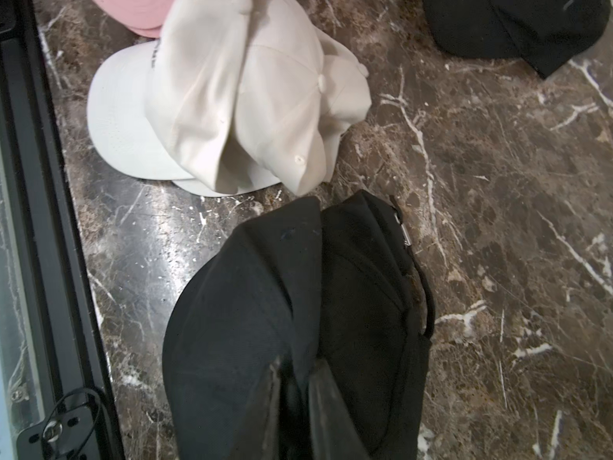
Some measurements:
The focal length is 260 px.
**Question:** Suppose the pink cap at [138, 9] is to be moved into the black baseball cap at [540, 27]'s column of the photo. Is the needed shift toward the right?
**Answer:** yes

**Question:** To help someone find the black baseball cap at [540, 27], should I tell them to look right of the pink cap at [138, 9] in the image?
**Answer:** yes

